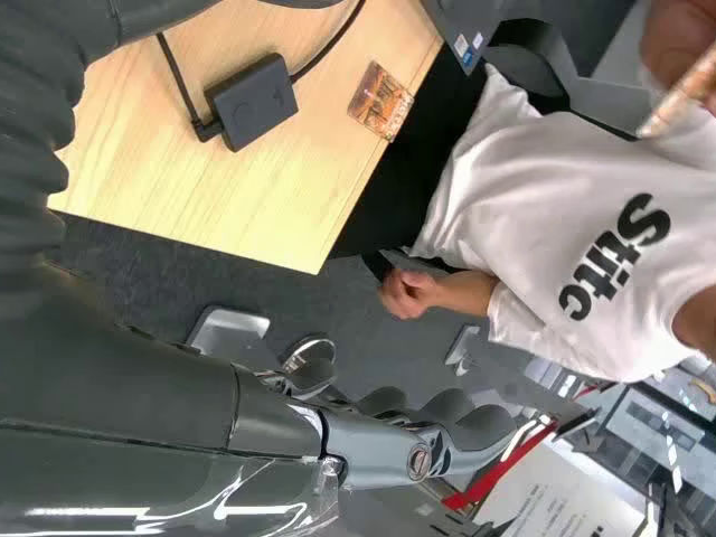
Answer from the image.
the surface at 566,257 distance from lens (inches) = 29
the surface at 651,257 or the surface at 543,303 farther away = surface at 543,303
depth reading for the surface at 632,373 (inches) = 27
dist the surface at 587,210 to the surface at 653,214 (inches) = 4
Euclidean the surface at 543,303–the surface at 623,263 (inches) = 5
spatial distance the surface at 632,373 to the surface at 566,257 (inches) = 8
the surface at 623,263 camera depth (inches) = 27
